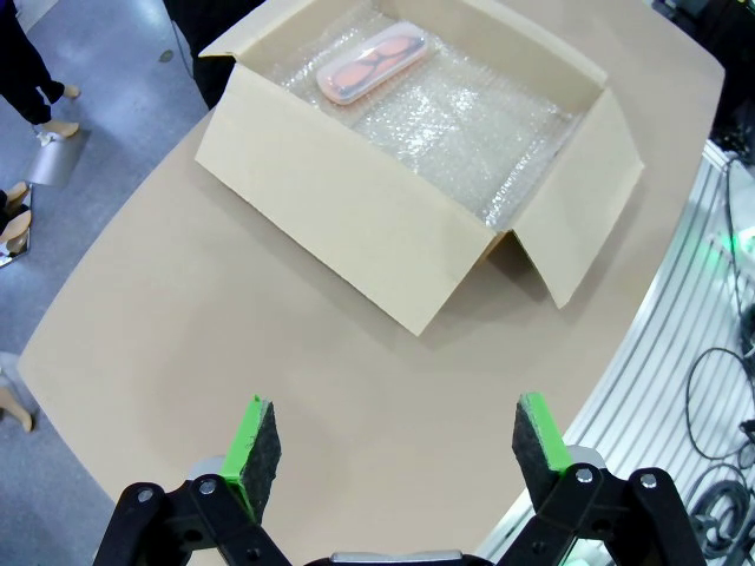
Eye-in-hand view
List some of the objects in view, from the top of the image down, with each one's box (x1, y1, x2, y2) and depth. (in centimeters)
1. open cardboard box: [196, 0, 643, 335], 40.5 cm
2. clear bubble wrap: [264, 0, 580, 230], 49.4 cm

